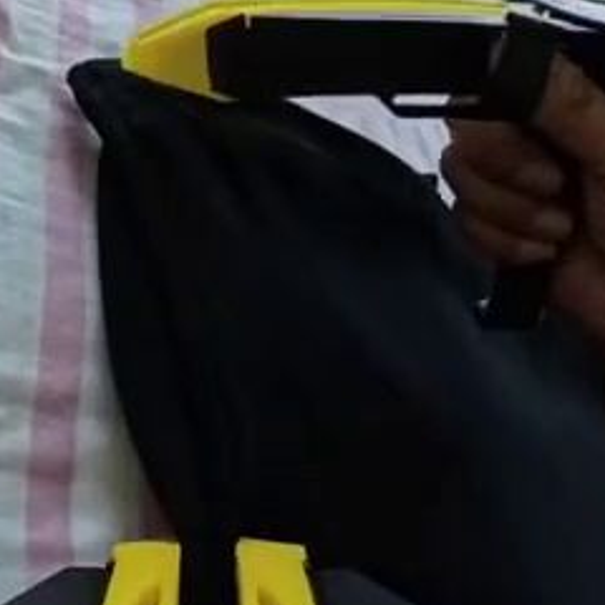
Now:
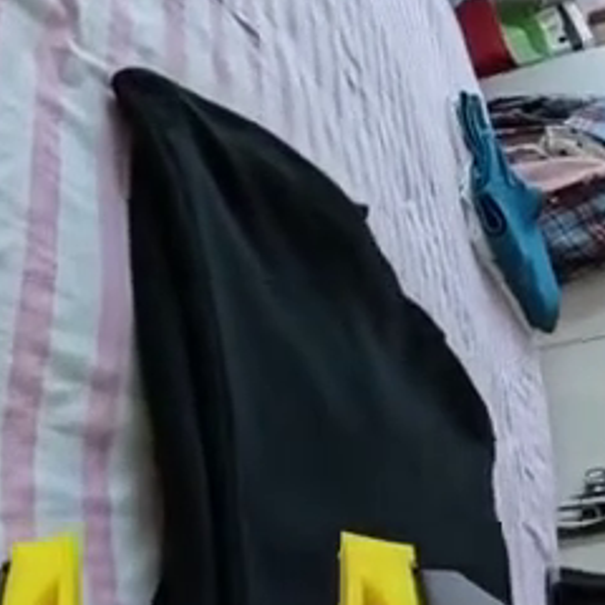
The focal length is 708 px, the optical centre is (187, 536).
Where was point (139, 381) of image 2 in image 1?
[113, 398]
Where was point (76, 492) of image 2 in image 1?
[17, 537]
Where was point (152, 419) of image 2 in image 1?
[134, 441]
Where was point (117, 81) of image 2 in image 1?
[71, 79]
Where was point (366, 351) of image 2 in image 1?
[466, 339]
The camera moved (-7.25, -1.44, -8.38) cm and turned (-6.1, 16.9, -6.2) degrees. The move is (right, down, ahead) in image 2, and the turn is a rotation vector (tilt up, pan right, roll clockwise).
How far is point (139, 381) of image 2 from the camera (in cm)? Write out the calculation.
Match in image 1: (113, 398)
Lens distortion: small
Without the rotation = (113, 398) rotated by (6.1, -16.9, 6.2) degrees = (-95, 283)
Disparity in x = -95 - 139 = -234 px
Pixels from centre = -95 - 187 = -282 px
Depth = (focal length × move right - pixels from centre × move ahead) / disparity = (708 × (-7.25) - (-282) × (-8.38)) / (-234) = (-5133 - 2363.16) / (-234) = -7496.16 / (-234) = 32.0 cm
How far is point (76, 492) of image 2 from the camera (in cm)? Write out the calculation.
Match in image 1: (17, 537)
Lens distortion: small
Without the rotation = (17, 537) rotated by (6.1, -16.9, 6.2) degrees = (-225, 423)
Disparity in x = -225 - 76 = -301 px
Pixels from centre = -225 - 187 = -412 px
Depth = (focal length × move right - pixels from centre × move ahead) / disparity = (708 × (-7.25) - (-412) × (-8.38)) / (-301) = (-5133 - 3452.56) / (-301) = -8585.56 / (-301) = 28.5 cm
